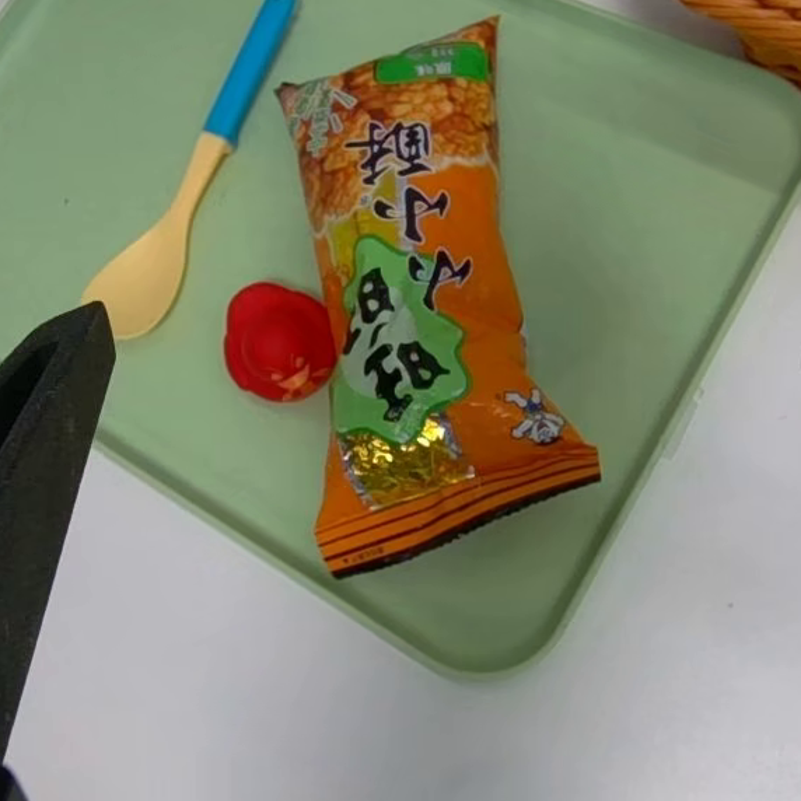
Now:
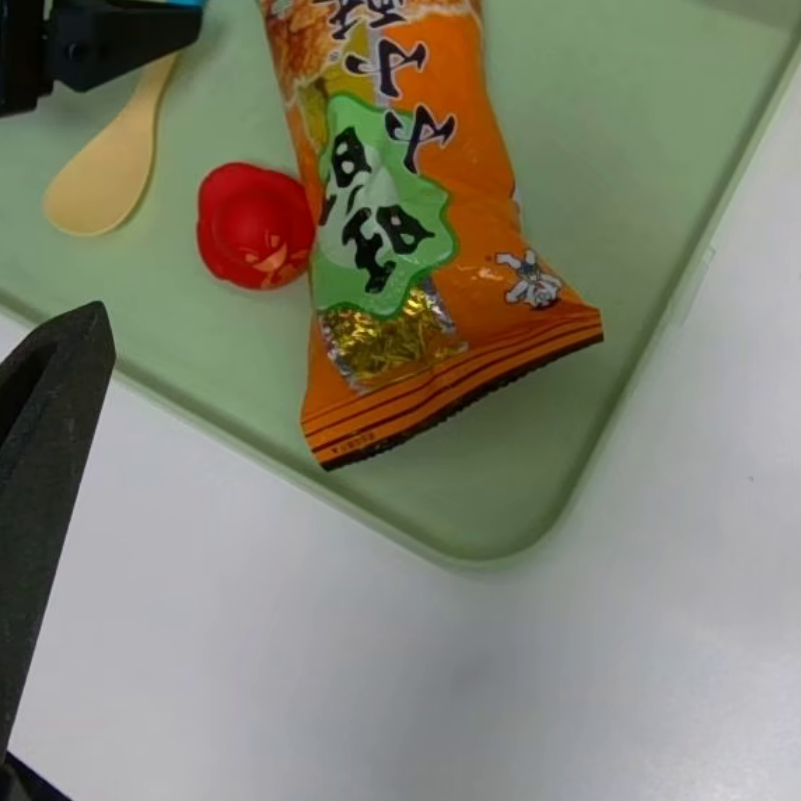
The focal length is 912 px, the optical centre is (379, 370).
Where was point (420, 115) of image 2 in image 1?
[440, 258]
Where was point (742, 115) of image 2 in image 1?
[732, 267]
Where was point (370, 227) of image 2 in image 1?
[391, 362]
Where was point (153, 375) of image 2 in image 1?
[170, 473]
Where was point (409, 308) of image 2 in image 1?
[423, 438]
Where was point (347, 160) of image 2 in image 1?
[373, 298]
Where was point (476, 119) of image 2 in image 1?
[490, 263]
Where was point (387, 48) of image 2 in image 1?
[412, 195]
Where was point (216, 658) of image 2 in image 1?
[220, 752]
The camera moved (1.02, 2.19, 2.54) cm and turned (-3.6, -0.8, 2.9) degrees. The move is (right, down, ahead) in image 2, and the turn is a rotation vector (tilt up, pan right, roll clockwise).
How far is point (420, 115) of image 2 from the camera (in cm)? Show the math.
In image 1: (440, 258)
Lens distortion: small
Corrected for the turn = (440, 258) rotated by (3.6, 0.8, -2.9) degrees = (446, 196)
Shift in y = 196 - 115 = 81 px
Pixels from centre = 196 - 370 = -174 px
Depth = (focal length · move down - pixels from centre · move ahead) / shift = (912 · 2.19 - (-174) · 2.54) / 81 = (1997.28 - (-441.96)) / 81 = 2439.24 / 81 = 30.1 cm
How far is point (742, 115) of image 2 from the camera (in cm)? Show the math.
In image 1: (732, 267)
Lens distortion: small
Corrected for the turn = (732, 267) rotated by (3.6, 0.8, -2.9) degrees = (743, 189)
Shift in y = 189 - 115 = 74 px
Pixels from centre = 189 - 370 = -181 px
Depth = (focal length · move down - pixels from centre · move ahead) / shift = (912 · 2.19 - (-181) · 2.54) / 74 = (1997.28 - (-459.74)) / 74 = 2457.02 / 74 = 33.2 cm
